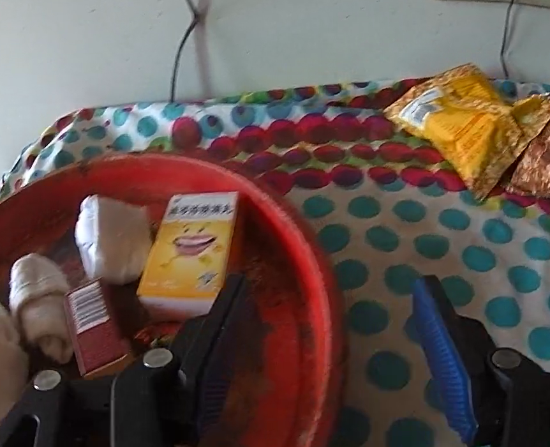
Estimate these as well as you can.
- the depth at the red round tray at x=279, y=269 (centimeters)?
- approx. 25.7 cm
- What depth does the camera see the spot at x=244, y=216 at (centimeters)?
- approx. 27.5 cm
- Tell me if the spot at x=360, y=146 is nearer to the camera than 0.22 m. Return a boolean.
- false
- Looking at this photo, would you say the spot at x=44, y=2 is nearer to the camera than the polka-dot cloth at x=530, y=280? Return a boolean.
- false
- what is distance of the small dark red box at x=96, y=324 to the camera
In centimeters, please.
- approx. 20.5 cm
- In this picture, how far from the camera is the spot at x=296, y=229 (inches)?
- approx. 9.0 in
